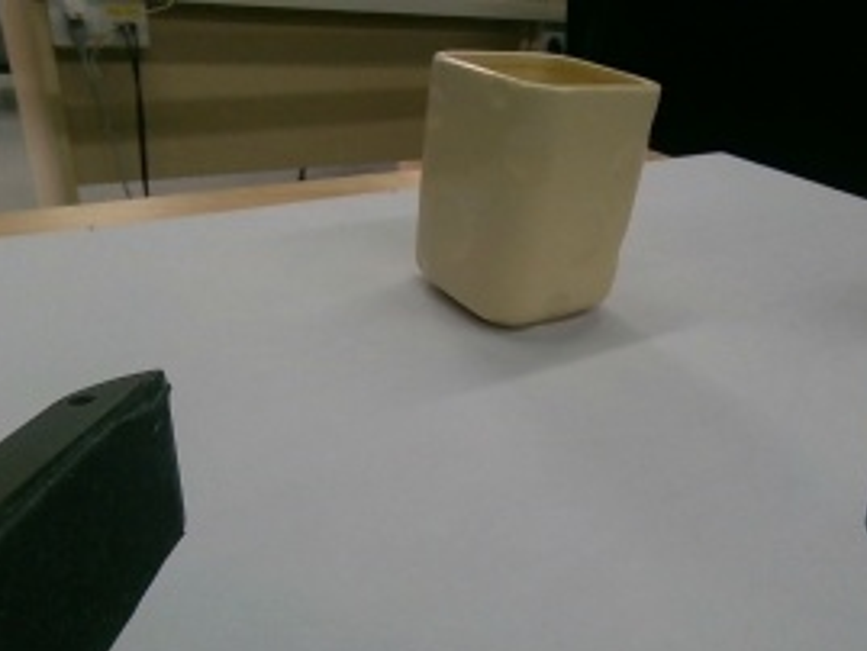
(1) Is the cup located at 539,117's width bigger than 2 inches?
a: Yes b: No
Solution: a
